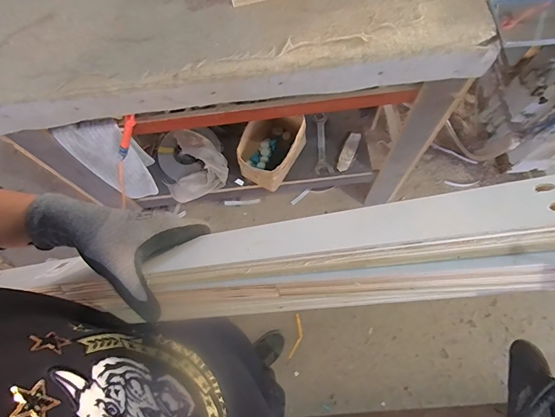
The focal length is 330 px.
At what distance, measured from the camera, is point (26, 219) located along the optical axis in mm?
328

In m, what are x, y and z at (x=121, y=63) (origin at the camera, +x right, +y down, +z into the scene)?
(-0.351, -0.324, 0.757)

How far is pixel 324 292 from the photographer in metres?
0.255

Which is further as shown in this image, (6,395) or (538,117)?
(538,117)

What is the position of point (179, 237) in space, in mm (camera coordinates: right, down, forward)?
(-107, 32, 365)

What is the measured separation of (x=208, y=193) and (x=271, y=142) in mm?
320

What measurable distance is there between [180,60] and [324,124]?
758 millimetres

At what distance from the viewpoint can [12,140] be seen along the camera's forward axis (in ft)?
2.784

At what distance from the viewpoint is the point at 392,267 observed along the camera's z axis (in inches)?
9.18

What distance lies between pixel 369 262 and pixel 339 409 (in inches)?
53.57

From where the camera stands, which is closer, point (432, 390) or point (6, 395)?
point (6, 395)

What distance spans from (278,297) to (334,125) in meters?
1.224

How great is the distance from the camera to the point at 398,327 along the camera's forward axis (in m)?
1.407

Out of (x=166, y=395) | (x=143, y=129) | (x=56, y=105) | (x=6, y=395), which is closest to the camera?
(x=6, y=395)

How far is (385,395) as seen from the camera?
1.349m

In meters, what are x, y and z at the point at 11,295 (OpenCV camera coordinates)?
(-0.212, 0.069, 0.265)

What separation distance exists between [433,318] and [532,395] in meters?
1.402

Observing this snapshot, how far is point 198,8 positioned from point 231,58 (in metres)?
0.182

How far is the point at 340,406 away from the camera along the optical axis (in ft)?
4.403

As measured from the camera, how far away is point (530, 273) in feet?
0.630

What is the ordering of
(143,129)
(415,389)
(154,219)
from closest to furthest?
(154,219) → (143,129) → (415,389)

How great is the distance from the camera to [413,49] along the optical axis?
28.64 inches

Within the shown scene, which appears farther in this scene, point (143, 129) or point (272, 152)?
point (272, 152)
